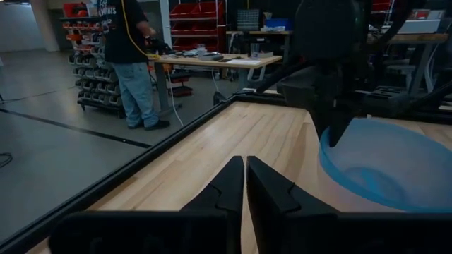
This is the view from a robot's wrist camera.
The blue bowl at x=382, y=169: nearer than 20 cm to the end effector's fingertips? Write 1 for yes and 0 for no.
Answer: 0
